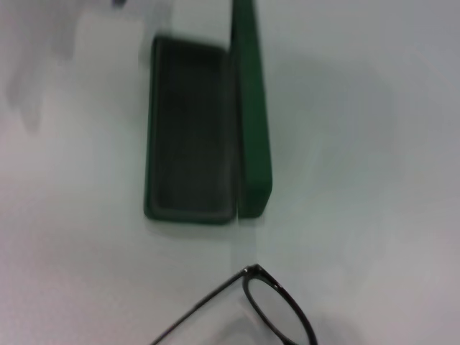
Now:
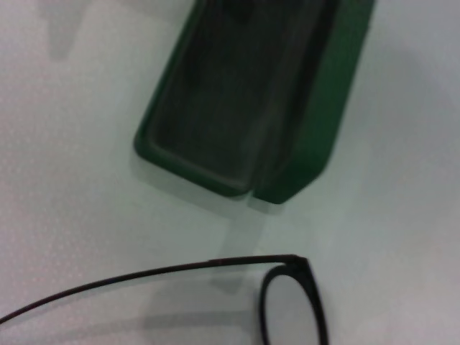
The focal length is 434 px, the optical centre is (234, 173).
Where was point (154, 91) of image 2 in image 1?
[146, 172]
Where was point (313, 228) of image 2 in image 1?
[291, 224]
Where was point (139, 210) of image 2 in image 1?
[164, 255]
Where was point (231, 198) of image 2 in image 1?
[224, 224]
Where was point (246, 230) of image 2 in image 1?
[244, 242]
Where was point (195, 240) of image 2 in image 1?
[210, 262]
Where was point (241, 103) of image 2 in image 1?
[207, 157]
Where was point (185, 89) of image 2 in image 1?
[165, 162]
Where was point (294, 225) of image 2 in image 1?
[277, 227]
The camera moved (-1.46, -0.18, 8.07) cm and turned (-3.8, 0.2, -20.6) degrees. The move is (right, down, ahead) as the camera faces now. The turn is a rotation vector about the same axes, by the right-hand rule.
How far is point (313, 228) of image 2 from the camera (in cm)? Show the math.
Match in image 1: (291, 224)
Lens distortion: small
With the camera's turn undone = (291, 224) rotated by (3.8, -0.2, 20.6) degrees = (273, 212)
Parallax in x = 273 − 313 = -40 px
Pixels from centre = 273 − 234 = 39 px
Depth = (focal length × move right − pixels from centre × move ahead) / parallax = (434 × (-1.46) − 39 × 8.07) / (-40) = (-633.64 − 314.73) / (-40) = -948.37 / (-40) = 23.7 cm
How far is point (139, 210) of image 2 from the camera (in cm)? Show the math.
Match in image 1: (164, 255)
Lens distortion: small
With the camera's turn undone = (164, 255) rotated by (3.8, -0.2, 20.6) degrees = (144, 196)
Parallax in y = 196 − 210 = -14 px
Pixels from centre = 196 − 173 = 23 px
Depth = (focal length × move down − pixels from centre × move ahead) / parallax = (434 × (-0.18) − 23 × 8.07) / (-14) = (-78.12 − 185.61) / (-14) = -263.73 / (-14) = 18.8 cm
